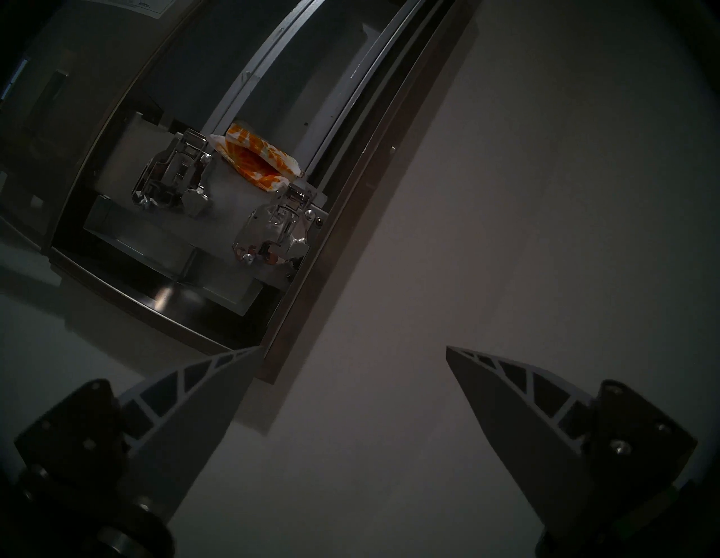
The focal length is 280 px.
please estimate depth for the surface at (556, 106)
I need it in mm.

Approximately 413 millimeters.

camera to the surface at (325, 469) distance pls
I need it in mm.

Approximately 366 millimeters.

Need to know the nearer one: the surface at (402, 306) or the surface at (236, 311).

The surface at (236, 311).

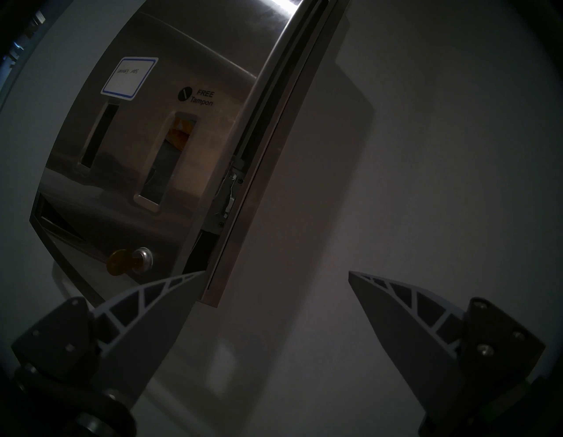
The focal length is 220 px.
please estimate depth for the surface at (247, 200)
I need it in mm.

Approximately 331 millimeters.

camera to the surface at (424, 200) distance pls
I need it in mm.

Approximately 393 millimeters.

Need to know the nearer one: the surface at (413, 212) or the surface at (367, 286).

The surface at (367, 286).

